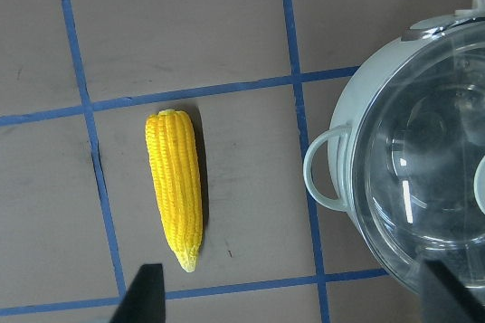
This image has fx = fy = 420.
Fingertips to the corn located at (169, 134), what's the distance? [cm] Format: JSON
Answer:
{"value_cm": 29.3}
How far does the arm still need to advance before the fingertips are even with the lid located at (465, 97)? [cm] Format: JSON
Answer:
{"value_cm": 25.8}
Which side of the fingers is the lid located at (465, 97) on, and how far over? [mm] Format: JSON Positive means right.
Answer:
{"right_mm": 194}
